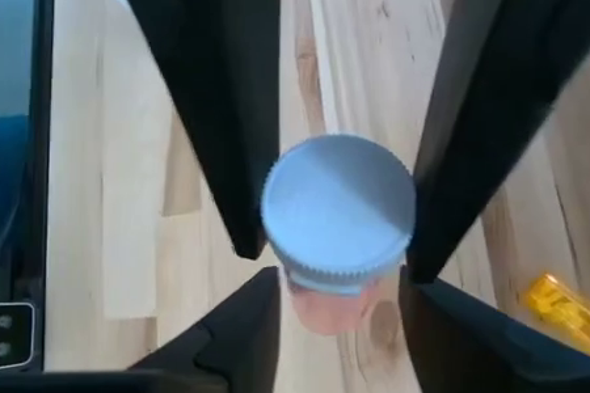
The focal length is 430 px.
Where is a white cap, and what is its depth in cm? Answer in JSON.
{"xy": [340, 184], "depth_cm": 7.7}
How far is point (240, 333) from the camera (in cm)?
7.0
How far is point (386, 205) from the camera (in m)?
0.076
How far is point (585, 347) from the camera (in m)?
0.228
